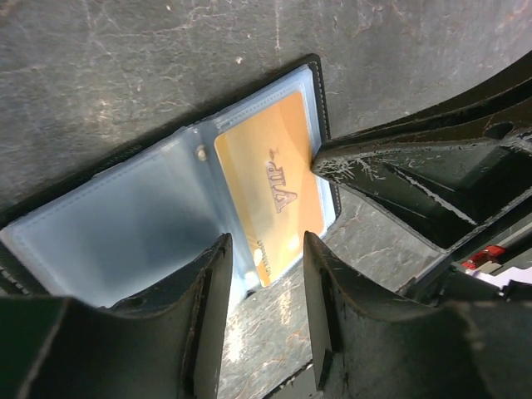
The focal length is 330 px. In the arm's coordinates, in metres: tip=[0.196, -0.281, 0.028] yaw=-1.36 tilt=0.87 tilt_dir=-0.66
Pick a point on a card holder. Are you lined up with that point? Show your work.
Card holder: at (126, 229)
Going straight down, the gripper lands at: (253, 236)
Gap right in the image ≈ -0.055 m
Gap up in the image ≈ 0.020 m
Image right, in the arm's axes = (cos(yaw), sin(yaw)) = (cos(-1.36), sin(-1.36)) = (0.209, -0.978)
Image up, in the arm's axes = (-sin(yaw), cos(yaw)) = (0.978, 0.209)
Move = gap right * image right + gap up * image up = -0.055 * (0.209, -0.978) + 0.020 * (0.978, 0.209) = (0.008, 0.058) m
Goal = tip + move = (0.196, -0.281) + (0.008, 0.058) = (0.204, -0.223) m
Length of the move = sqrt(0.008^2 + 0.058^2) = 0.059 m
Lined up (within 0.02 m)? 0.059 >= 0.02, so no
